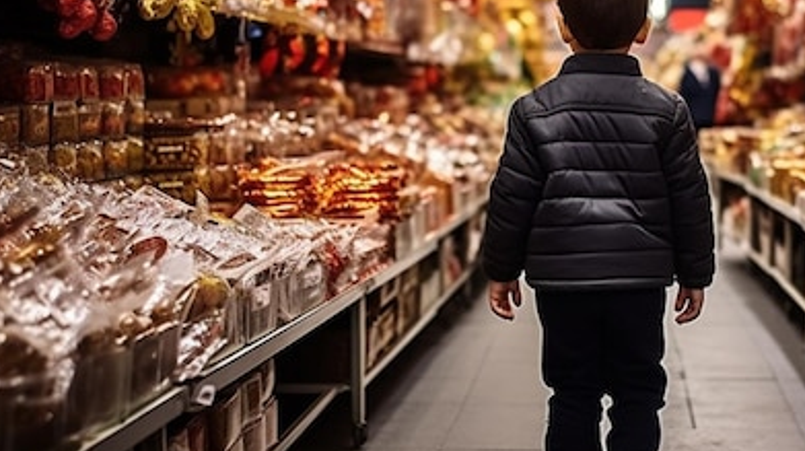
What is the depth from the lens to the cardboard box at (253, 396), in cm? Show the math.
Opposite edges: (262, 371), (242, 427)
Real span across the line of sight: about 14.6 cm
Span in pixels = sqrt((262 - 242)^2 + (427 - 371)^2) = 59 px
Focal length: about 1290 px
Distance = focal length * real span / span in pixels = 1290 * 14.6 / 59 = 319.2 cm
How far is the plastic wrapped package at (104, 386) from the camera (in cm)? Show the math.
Opposite edges: (96, 348), (92, 435)
Real span across the line of sight: about 14.4 cm
Span in pixels = sqrt((96 - 92)^2 + (435 - 348)^2) = 87 px
Distance = focal length * real span / span in pixels = 1290 * 14.4 / 87 = 213.5 cm
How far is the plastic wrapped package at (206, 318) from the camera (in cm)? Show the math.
Opposite edges: (210, 269), (195, 377)
Real span across the line of sight: about 22.2 cm
Span in pixels = sqrt((210 - 195)^2 + (377 - 269)^2) = 109 px
Distance = focal length * real span / span in pixels = 1290 * 22.2 / 109 = 262.7 cm
